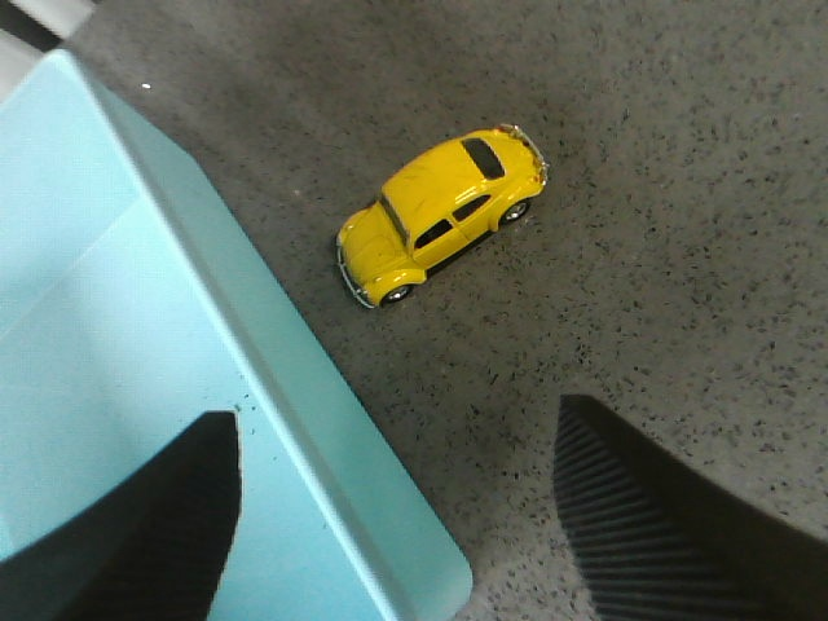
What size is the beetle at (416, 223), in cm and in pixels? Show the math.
True size ~ 11.2 cm
Opposite edges: (342, 274), (533, 143)
Size in the image = sqrt((533 - 342)**2 + (274 - 143)**2) = 232 px
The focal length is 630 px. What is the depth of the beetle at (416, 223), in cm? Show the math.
Distance from the camera = focal length * true size / size in the image = 630 * 11.2 / 232 = 30.4 cm
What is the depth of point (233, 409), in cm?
33.7
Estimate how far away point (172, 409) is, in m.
0.35
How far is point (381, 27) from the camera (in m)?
0.37
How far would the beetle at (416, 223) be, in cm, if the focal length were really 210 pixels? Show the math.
Distance from the camera = focal length * true size / size in the image = 210 * 11.2 / 232 = 10.1 cm
